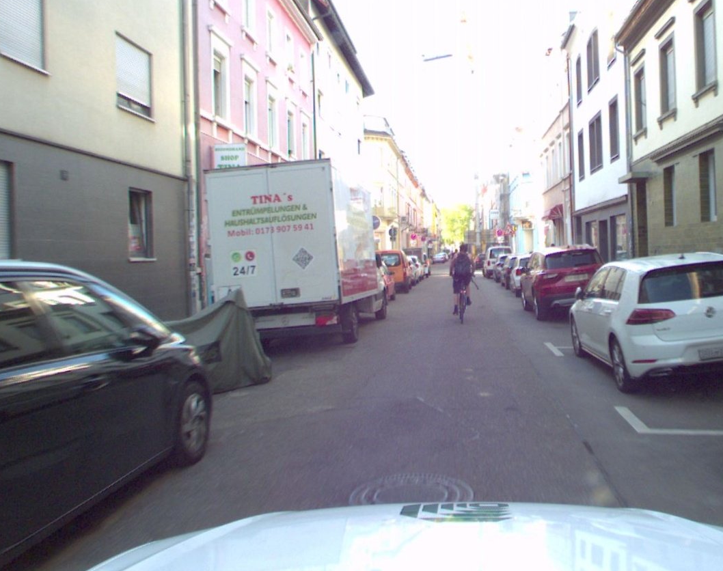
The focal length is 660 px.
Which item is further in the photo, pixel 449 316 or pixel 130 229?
pixel 449 316

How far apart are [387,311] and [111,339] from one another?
1274 cm

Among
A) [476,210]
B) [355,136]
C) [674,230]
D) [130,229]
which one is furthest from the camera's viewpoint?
[476,210]

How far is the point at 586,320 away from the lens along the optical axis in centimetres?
867

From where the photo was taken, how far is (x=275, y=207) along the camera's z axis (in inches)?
443

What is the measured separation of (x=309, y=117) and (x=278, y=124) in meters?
4.84

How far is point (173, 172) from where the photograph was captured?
1533cm

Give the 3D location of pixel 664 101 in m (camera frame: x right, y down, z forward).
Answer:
(8.30, -4.94, 16.91)

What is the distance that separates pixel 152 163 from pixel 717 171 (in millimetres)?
11941

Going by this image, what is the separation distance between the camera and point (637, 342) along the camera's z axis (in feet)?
22.1

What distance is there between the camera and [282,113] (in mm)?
24365

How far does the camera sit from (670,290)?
6.70 metres

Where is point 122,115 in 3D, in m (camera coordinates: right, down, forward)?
(-4.43, -3.21, 13.14)

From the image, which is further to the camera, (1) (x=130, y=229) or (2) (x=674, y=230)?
(2) (x=674, y=230)

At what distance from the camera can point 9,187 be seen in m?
10.1

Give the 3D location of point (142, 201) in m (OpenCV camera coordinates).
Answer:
(-4.41, -1.75, 14.32)

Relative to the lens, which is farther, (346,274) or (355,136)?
(355,136)

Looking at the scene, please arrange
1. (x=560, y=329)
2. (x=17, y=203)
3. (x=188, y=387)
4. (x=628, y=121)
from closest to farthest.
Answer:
1. (x=188, y=387)
2. (x=17, y=203)
3. (x=560, y=329)
4. (x=628, y=121)

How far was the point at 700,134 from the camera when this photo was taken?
45.2 feet

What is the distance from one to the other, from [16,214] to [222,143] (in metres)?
8.22

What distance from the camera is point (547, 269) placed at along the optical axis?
14535 millimetres

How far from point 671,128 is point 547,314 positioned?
6.24 meters

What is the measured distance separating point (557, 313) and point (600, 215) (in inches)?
397
